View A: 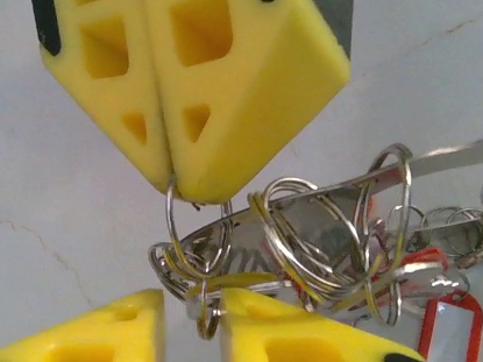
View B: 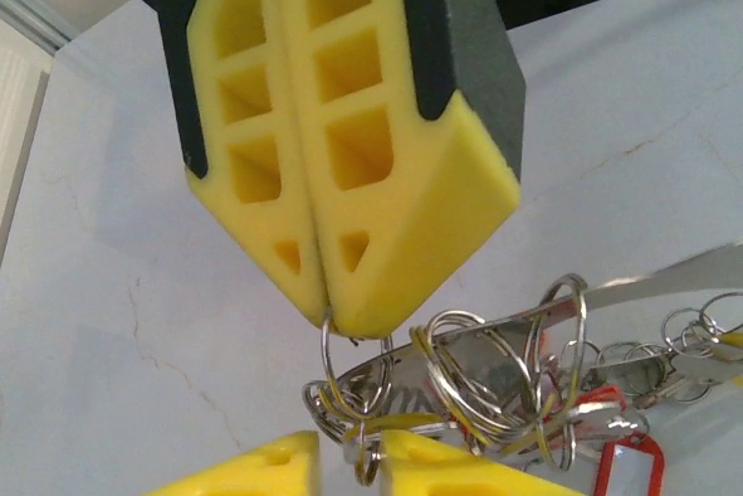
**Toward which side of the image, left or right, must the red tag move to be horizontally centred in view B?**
left

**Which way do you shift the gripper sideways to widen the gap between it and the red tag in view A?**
left

